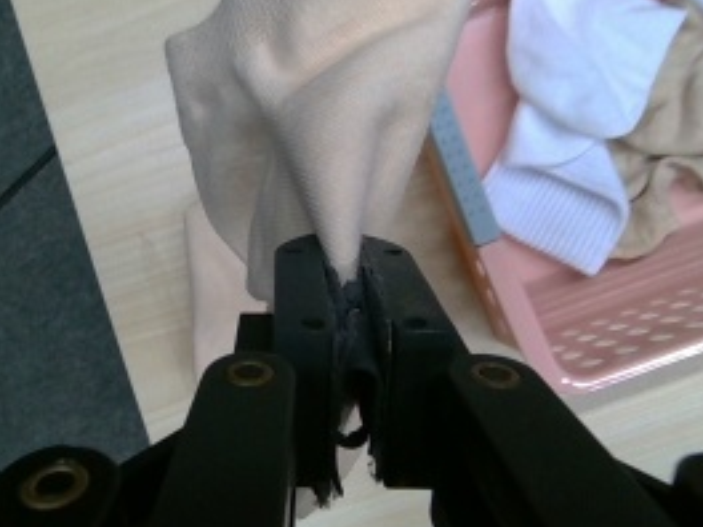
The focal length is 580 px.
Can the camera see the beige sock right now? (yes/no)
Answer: yes
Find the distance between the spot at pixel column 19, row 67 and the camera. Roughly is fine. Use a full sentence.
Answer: The distance between the camera and the spot at pixel column 19, row 67 comes out to 36 inches.
